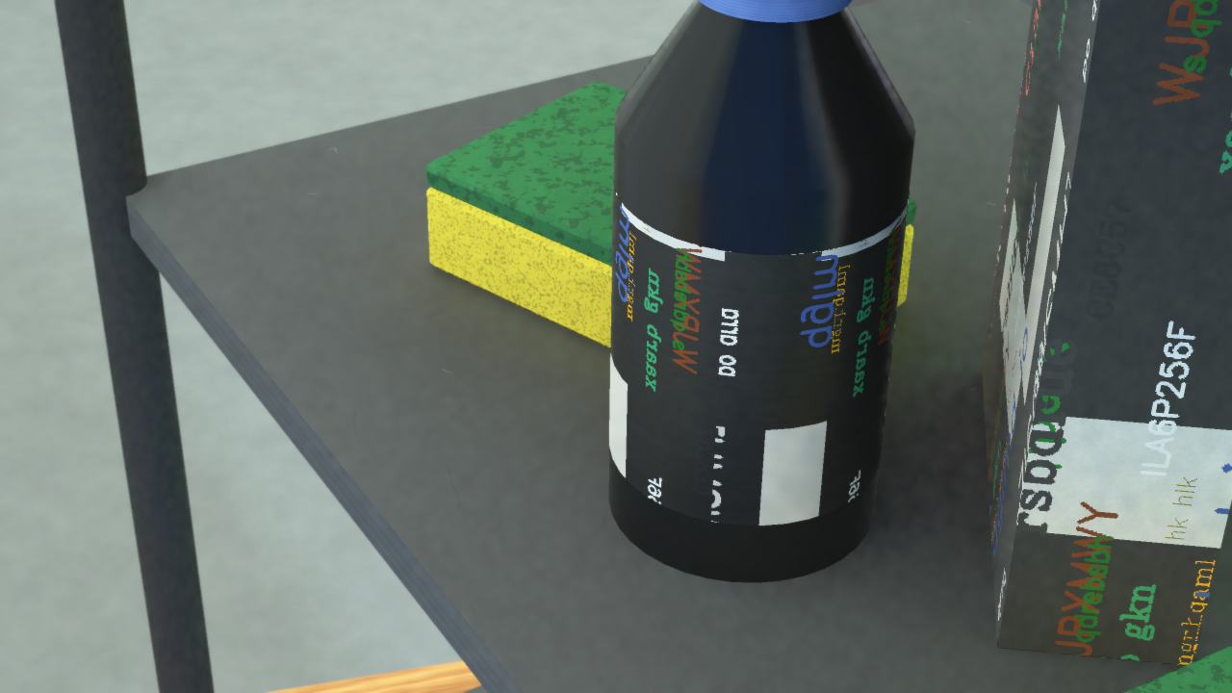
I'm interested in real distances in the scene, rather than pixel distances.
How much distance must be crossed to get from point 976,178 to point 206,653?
289 mm

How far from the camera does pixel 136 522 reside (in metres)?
0.598

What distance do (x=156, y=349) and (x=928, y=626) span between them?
0.268 meters

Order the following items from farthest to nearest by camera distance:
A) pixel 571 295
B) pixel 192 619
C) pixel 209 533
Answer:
pixel 209 533 → pixel 192 619 → pixel 571 295

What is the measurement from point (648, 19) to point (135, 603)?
148.2 centimetres

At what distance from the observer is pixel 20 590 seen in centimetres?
185.6

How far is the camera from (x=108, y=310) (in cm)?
55.5

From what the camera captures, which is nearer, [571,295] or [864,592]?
[864,592]

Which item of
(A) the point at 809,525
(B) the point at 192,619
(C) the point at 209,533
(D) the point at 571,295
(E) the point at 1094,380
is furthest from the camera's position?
(C) the point at 209,533

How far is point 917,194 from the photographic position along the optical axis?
0.543 metres

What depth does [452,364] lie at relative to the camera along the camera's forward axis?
1.533 feet

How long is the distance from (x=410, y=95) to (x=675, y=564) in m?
2.428

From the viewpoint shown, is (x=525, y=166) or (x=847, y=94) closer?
(x=847, y=94)

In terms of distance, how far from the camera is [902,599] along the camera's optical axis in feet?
1.302

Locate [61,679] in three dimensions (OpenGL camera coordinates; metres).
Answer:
(-0.500, -0.300, -1.754)

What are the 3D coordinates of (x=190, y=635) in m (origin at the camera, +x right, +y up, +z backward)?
(-0.136, -0.092, -0.622)

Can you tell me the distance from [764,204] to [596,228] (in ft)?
0.377

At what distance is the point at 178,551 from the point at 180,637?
0.034m

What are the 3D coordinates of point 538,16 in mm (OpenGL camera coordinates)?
(-120, 511, -3020)

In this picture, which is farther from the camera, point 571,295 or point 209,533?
point 209,533

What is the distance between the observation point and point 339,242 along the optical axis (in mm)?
516

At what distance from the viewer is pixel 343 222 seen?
20.65 inches

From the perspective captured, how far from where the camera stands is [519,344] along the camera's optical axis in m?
0.475
